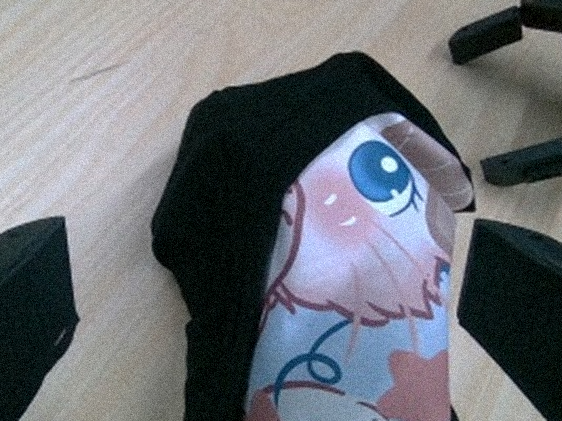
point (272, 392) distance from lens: 12.6 centimeters
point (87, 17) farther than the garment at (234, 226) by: 11.2 centimeters
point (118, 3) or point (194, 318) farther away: Point (118, 3)
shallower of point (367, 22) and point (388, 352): Point (388, 352)
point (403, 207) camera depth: 13.9 centimeters
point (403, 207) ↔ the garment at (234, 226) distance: 5.1 centimeters
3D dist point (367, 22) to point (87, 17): 18.1 centimeters
